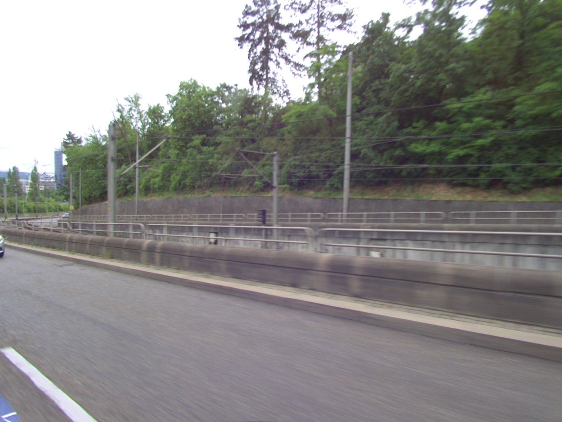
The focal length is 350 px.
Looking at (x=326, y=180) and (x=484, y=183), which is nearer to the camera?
(x=484, y=183)

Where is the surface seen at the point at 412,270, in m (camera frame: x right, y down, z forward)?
(5.01, 2.22, 13.78)

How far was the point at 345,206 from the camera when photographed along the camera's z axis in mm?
24448

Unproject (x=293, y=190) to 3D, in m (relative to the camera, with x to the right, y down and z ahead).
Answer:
(0.99, -1.66, 29.57)

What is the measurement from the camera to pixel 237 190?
34.2 metres

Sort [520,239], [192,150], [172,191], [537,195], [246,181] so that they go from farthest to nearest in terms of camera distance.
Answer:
1. [172,191]
2. [192,150]
3. [246,181]
4. [537,195]
5. [520,239]

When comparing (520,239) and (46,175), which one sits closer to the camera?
(520,239)

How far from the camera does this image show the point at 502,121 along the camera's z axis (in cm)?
2185

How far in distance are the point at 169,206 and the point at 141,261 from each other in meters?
31.6

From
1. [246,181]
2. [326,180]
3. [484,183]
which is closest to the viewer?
[484,183]

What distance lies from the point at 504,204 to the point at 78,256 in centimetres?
1991

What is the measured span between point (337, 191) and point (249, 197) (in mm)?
7762

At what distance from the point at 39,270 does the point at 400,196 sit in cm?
2055

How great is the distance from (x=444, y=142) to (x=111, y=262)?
20290 millimetres

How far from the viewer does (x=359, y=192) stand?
25.7m

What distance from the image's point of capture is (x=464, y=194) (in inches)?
844

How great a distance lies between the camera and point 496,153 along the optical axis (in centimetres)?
2042

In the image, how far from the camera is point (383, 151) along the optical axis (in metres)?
24.9

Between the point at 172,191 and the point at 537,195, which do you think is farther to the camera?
the point at 172,191

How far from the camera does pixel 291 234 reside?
56.5 ft

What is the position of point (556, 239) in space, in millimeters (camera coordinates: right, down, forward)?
(8356, 847, 11245)

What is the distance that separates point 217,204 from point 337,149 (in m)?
12.6

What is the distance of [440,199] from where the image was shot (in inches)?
838
